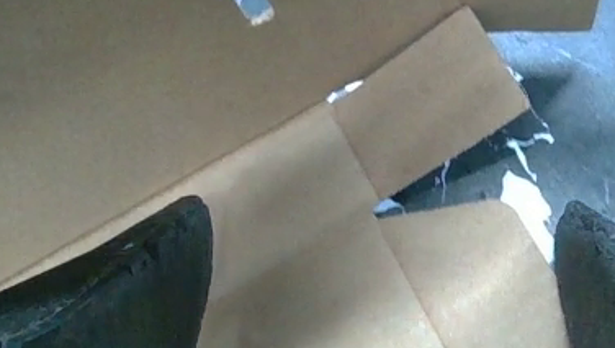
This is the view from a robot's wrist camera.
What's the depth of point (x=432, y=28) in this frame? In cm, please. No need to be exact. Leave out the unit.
15
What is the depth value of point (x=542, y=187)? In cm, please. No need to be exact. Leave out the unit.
15
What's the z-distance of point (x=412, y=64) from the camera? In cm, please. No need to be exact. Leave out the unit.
15
